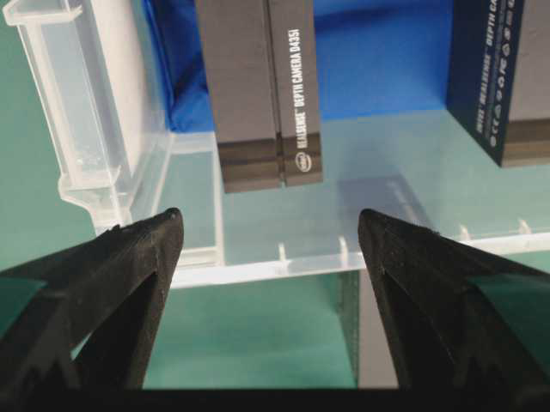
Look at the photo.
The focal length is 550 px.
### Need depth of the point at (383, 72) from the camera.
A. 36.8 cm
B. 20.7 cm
A

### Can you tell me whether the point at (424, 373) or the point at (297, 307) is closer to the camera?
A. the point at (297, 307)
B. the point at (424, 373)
B

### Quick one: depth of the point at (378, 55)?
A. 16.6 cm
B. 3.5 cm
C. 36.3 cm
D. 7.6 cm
C

